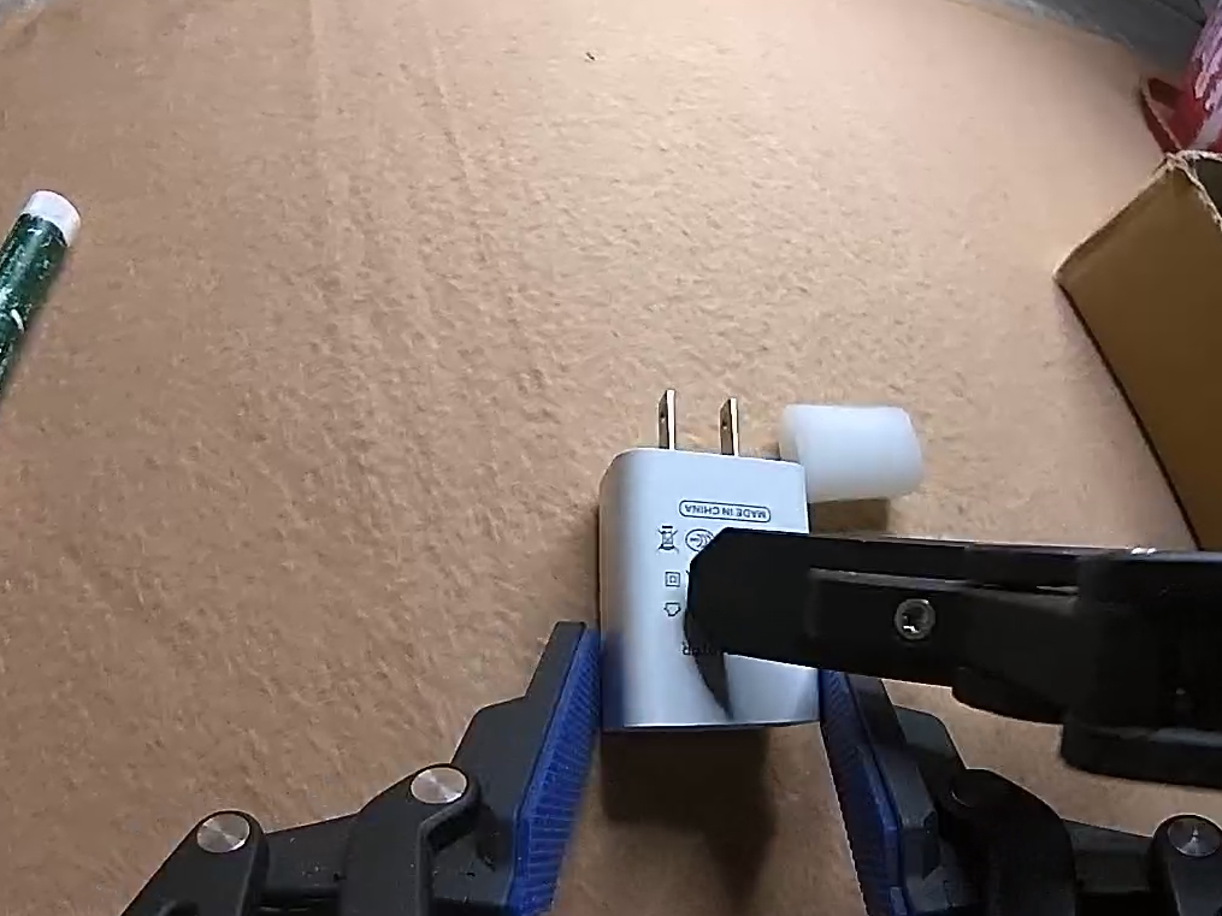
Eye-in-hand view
### Keeping the white charger plug visible while masking the small white cap near (855, 451), from which side of the image should a card slide in: right or left?
right

### If the white charger plug is towed to the right on screen, is it being pulled toward the small white cap near (855, 451)?
yes

